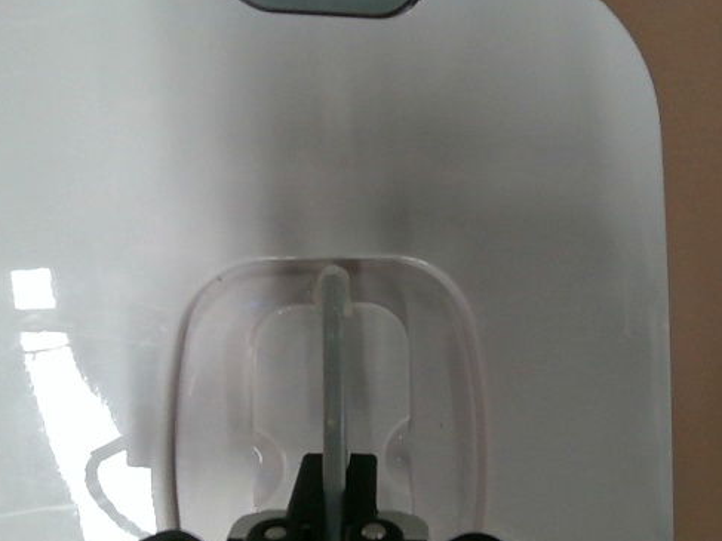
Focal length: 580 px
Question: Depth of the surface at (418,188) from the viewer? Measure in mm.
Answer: 187 millimeters

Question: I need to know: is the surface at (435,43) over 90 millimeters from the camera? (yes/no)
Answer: Yes

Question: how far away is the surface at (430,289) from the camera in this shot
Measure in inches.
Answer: 7.4 inches

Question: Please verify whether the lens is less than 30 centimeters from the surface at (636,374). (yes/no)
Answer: Yes

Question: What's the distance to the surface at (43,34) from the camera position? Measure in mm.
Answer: 171 millimeters

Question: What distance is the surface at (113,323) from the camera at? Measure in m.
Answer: 0.172 meters

